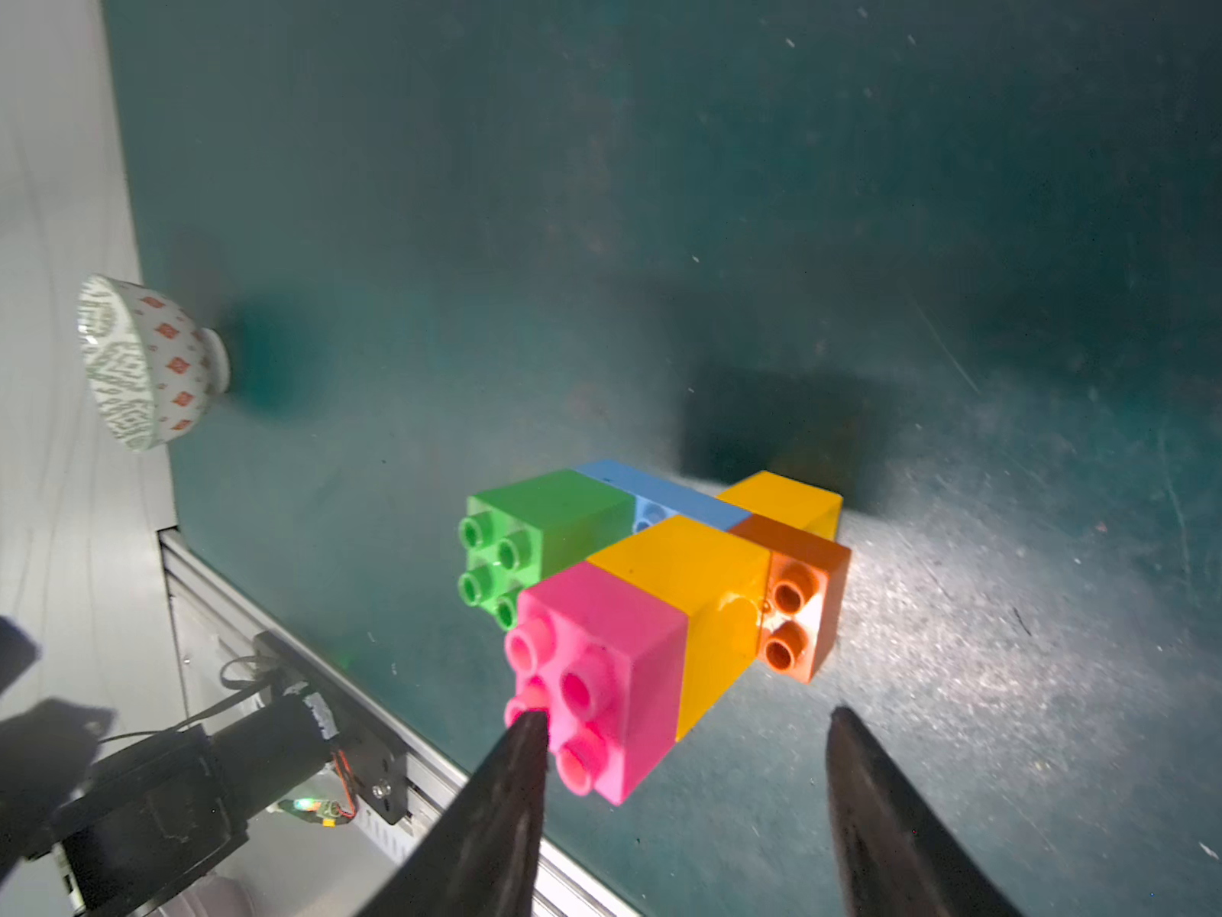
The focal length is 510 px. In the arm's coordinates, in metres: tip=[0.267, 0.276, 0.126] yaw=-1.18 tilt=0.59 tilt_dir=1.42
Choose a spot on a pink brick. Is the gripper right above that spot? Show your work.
Pink brick: pixel (602, 675)
Going straight down, the gripper lands at: (756, 637)
Gap right in the image ≈ -0.014 m
Gap up in the image ≈ 0.010 m (as if seen from straight overhead; perspective puts the point's pixel below the landing spot)
Image right, in the arm's axes = (cos(yaw), sin(yaw)) = (cos(-1.18), sin(-1.18)) = (0.381, -0.925)
Image up, in the arm's axes = (-sin(yaw), cos(yaw)) = (0.925, 0.381)
Move = gap right * image right + gap up * image up = -0.014 * (0.381, -0.925) + 0.010 * (0.925, 0.381) = (0.004, 0.017) m
Target = tip + move = (0.267, 0.276) + (0.004, 0.017) = (0.271, 0.293) m
Distance to move = sqrt(0.004^2 + 0.017^2) = 0.017 m
Lined up (within 0.02 m)? 0.017 < 0.02, so yes
